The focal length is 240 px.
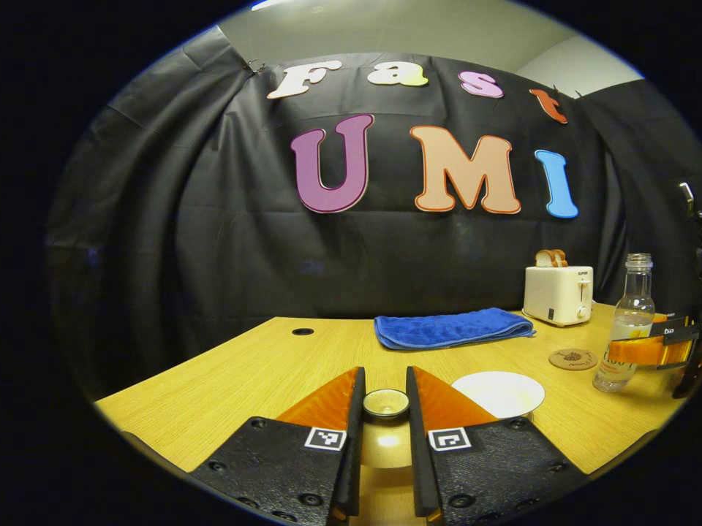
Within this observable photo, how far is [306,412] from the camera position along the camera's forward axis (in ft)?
0.28

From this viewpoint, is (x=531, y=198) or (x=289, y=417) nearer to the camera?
(x=289, y=417)

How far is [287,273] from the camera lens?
68.0cm

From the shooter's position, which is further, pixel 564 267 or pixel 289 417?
pixel 564 267

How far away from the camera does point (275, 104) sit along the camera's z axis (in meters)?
0.68

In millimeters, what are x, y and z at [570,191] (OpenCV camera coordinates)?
(747, -302, 510)

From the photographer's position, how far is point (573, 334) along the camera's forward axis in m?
0.31

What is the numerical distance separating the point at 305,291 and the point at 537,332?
2.078 feet

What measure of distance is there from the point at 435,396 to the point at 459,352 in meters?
0.33

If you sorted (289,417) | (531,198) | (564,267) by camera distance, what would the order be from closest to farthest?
1. (289,417)
2. (564,267)
3. (531,198)

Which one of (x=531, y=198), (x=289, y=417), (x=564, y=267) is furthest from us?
(x=531, y=198)

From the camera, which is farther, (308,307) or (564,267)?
(308,307)

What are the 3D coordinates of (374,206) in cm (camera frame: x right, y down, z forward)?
(6.1, -18.0, 63.3)

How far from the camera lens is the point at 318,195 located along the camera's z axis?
25.41 inches

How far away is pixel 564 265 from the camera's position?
40.9 centimetres

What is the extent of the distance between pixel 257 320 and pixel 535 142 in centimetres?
118.3

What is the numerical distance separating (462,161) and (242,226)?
0.70 metres

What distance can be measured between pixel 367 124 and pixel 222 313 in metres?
0.74

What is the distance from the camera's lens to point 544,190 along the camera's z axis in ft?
1.77

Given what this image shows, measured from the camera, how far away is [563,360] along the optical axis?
0.22m

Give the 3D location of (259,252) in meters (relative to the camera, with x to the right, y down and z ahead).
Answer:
(-0.280, -0.037, 0.674)

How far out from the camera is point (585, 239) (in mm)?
495

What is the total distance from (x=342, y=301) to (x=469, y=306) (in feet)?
1.24
